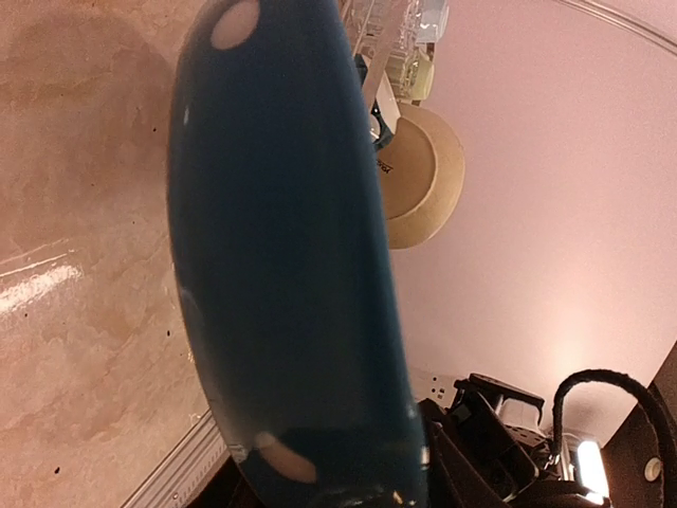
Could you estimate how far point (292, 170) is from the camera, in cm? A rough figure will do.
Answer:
Estimated at 6 cm.
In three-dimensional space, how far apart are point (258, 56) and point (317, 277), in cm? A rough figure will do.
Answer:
It's about 4 cm.
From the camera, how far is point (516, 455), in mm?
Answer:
Roughly 153 mm.
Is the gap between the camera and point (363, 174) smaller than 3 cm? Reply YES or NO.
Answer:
NO.
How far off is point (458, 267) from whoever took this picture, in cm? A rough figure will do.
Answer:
About 79 cm.
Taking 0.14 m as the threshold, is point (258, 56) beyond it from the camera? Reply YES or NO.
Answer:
NO.
